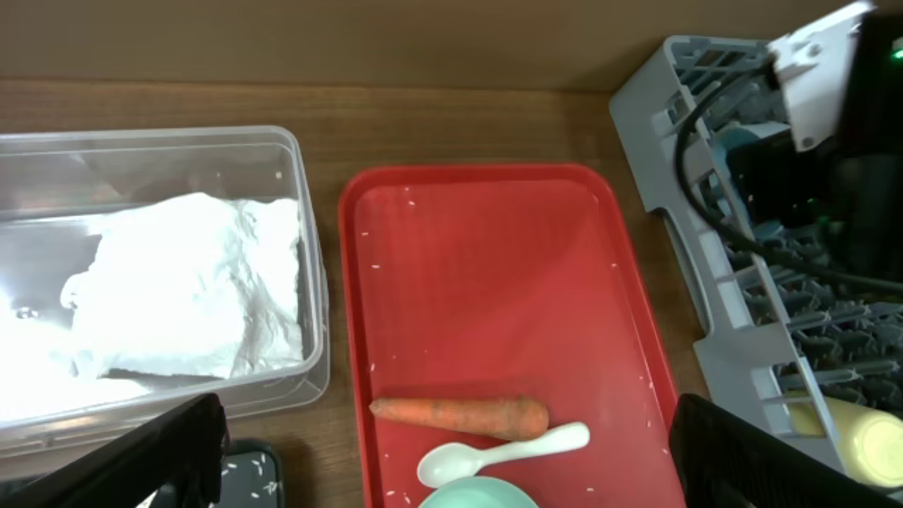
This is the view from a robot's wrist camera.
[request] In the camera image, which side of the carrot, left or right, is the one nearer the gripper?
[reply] Left.
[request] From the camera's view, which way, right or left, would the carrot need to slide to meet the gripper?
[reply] Left.
